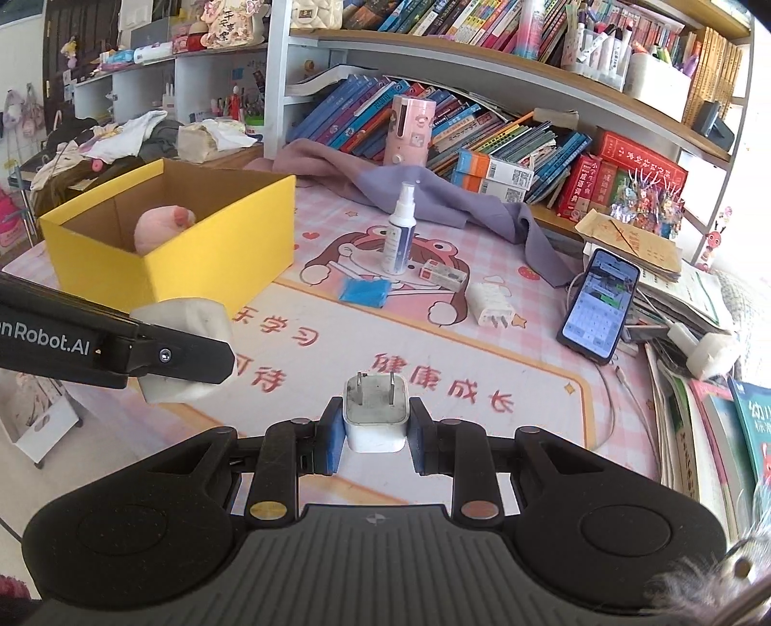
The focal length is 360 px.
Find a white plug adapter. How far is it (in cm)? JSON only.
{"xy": [374, 416], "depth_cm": 12.6}
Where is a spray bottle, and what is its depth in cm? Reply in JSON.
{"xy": [399, 231], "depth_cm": 41.3}
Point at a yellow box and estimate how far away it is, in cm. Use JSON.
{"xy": [212, 260], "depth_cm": 29.3}
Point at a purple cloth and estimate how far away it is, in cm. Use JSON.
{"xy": [433, 192], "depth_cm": 58.7}
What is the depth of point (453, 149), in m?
0.660
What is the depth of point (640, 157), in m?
0.517
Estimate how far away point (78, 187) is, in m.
0.619
